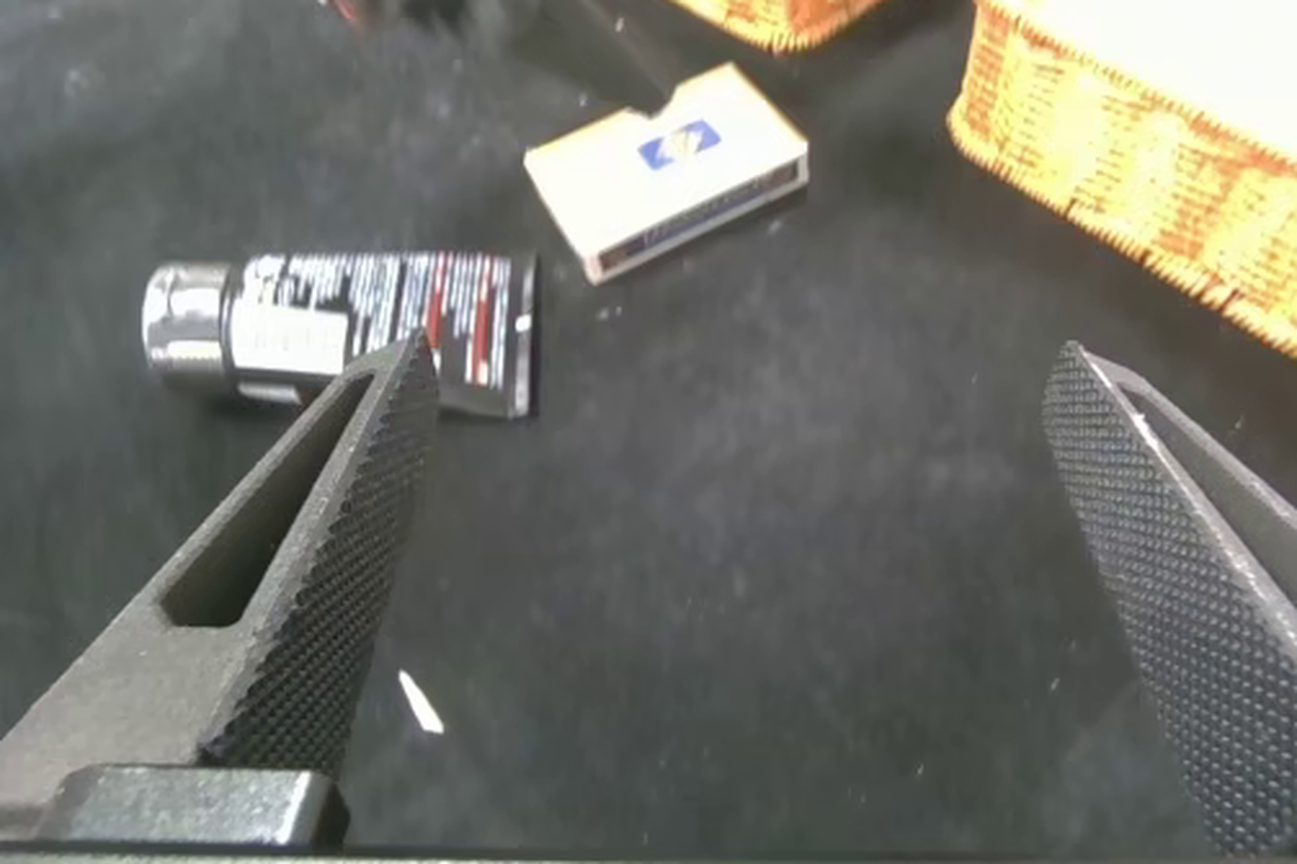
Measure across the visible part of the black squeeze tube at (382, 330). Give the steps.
Real size ≈ 13.0 cm
Endpoints: (144, 319), (533, 338)
Apparent size = √((533 − 144)² + (338 − 319)²) = 389 px
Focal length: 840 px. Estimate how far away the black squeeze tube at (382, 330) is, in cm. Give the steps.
Depth = focal length × real size / apparent size = 840 × 13.0 / 389 = 28.1 cm
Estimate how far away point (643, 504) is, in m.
0.269
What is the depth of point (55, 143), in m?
0.411
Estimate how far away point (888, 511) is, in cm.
25.6
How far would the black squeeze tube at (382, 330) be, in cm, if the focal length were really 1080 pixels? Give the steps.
Depth = focal length × real size / apparent size = 1080 × 13.0 / 389 = 36.1 cm
